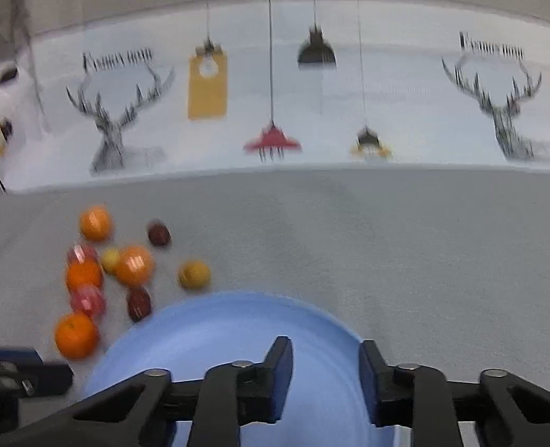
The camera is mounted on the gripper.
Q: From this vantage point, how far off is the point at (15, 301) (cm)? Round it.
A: 33 cm, roughly.
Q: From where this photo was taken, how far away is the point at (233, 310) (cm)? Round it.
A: Somewhere near 29 cm.
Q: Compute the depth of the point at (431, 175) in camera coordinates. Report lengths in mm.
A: Roughly 474 mm.
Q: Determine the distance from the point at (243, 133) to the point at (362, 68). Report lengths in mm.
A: The distance is about 207 mm.
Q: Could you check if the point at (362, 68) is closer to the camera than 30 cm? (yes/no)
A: No.
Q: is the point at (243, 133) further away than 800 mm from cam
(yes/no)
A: No.
